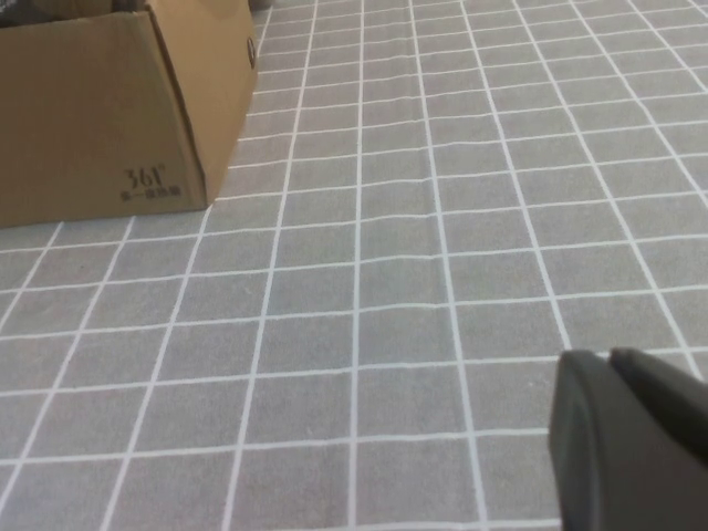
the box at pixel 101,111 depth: 0.381 metres
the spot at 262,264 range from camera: 0.374 metres
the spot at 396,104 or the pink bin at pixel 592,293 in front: Not found
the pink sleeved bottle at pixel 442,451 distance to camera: Not in the image
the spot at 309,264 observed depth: 0.369 metres
